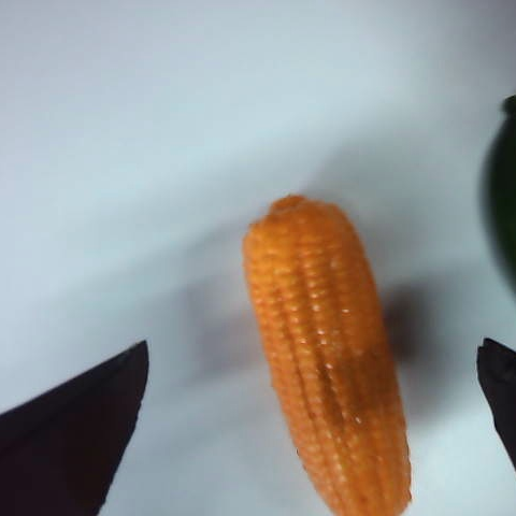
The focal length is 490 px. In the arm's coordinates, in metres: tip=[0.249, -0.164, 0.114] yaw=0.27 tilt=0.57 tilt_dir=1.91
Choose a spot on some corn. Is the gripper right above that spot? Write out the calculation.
Corn: at (311, 282)
Spot straight below the gripper: (322, 359)
Error right in the picture ~ -0.003 m
Error up in the picture ~ 0.029 m
Picture right, in the arm's axes = (cos(yaw), sin(yaw)) = (cos(0.27), sin(0.27)) = (0.964, 0.267)
Picture up, in the arm's axes = (-sin(yaw), cos(yaw)) = (-0.267, 0.964)
Move = error right * picture right + error up * picture up = -0.003 * (0.964, 0.267) + 0.029 * (-0.267, 0.964) = (-0.011, 0.027) m
Goal = tip + move = (0.249, -0.164) + (-0.011, 0.027) = (0.238, -0.137) m
Length of the move = sqrt((-0.011)**2 + 0.027**2) = 0.029 m
Lined up (within 0.02 m)? 0.029 >= 0.02, so no
